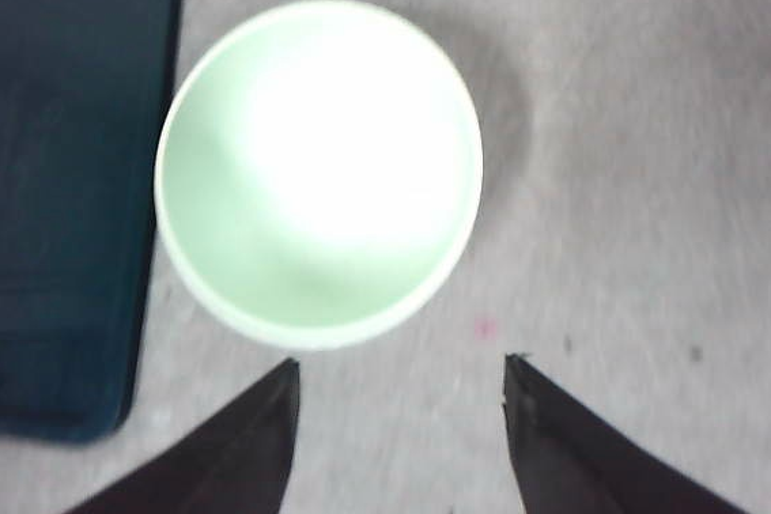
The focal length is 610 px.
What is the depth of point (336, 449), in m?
0.289
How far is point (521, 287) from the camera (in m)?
0.282
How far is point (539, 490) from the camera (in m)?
0.100
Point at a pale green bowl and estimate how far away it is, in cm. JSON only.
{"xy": [320, 166], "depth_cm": 30.4}
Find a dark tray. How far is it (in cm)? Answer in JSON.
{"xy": [65, 12], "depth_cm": 32.9}
